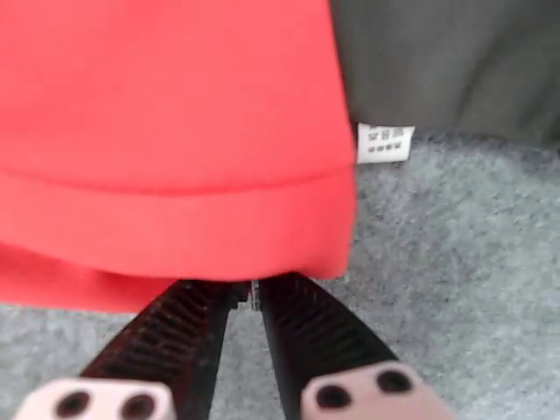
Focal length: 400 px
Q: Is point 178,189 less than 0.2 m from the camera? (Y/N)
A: Y
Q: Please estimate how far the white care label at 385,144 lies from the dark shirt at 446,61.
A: 0.026 m
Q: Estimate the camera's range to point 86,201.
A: 0.106 m
